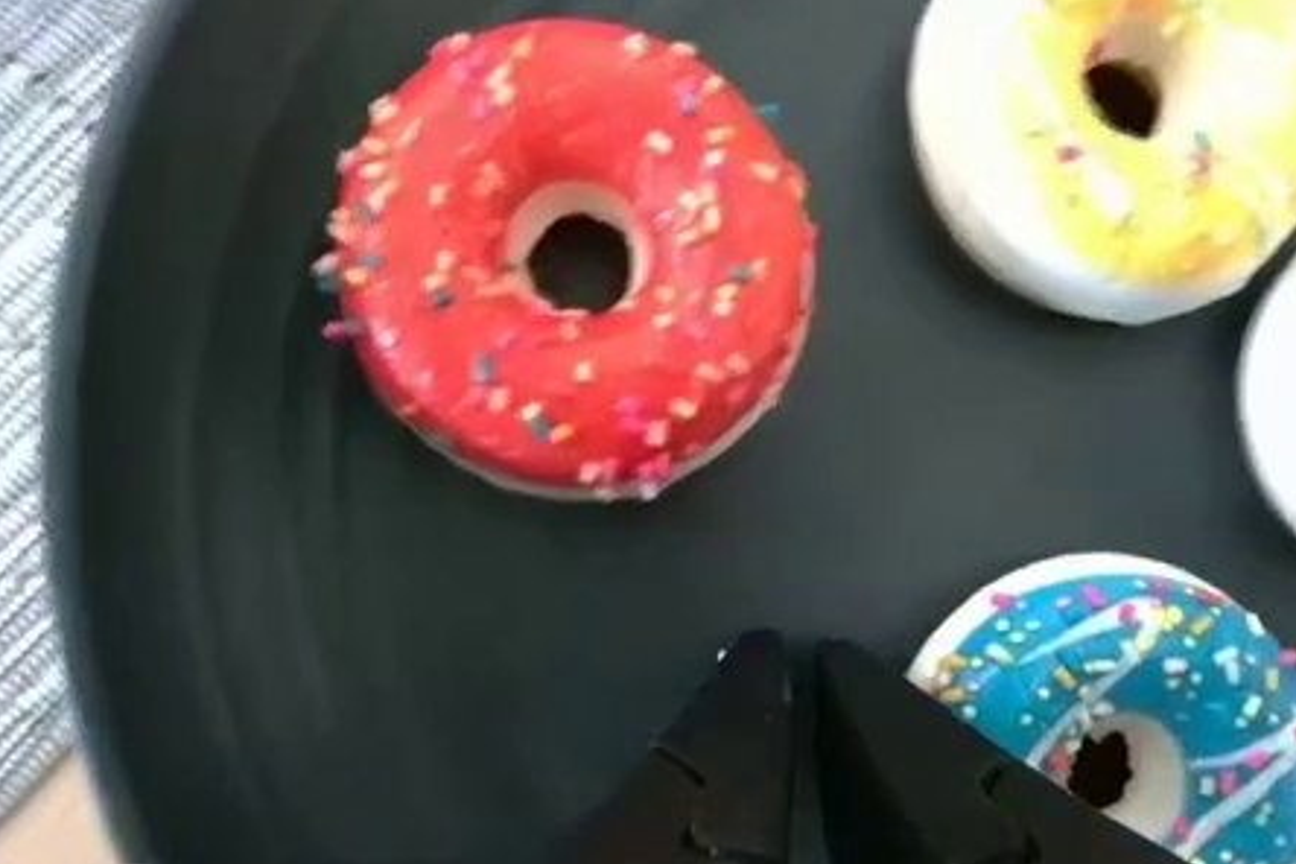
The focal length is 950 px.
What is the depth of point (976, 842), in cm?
6.2
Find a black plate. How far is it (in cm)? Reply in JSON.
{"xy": [389, 649], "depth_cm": 10.1}
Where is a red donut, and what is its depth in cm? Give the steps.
Pixel: (558, 118)
Edge pixels: (402, 88), (742, 429)
Span in the image = √((742 − 402)² + (429 − 88)²) = 482 px
Real span ≈ 4.6 cm
Depth = focal length × real span ÷ span in the image = 950 × 4.6 ÷ 482 = 9.1 cm
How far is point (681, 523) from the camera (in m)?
0.11
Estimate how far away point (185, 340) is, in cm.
9.2
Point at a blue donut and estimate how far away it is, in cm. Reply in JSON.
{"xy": [1098, 646], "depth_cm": 9.7}
